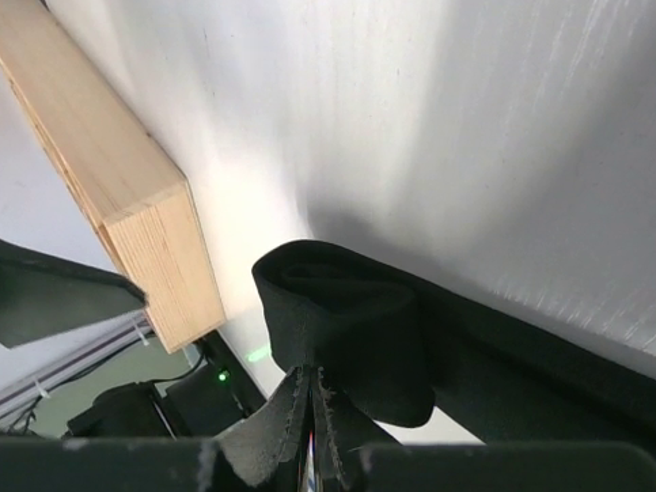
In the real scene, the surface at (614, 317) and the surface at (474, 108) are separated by 5 centimetres, point to point.
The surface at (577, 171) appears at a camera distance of 9 centimetres.
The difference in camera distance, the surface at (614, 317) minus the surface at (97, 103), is -26 centimetres.
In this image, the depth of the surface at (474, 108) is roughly 10 centimetres.
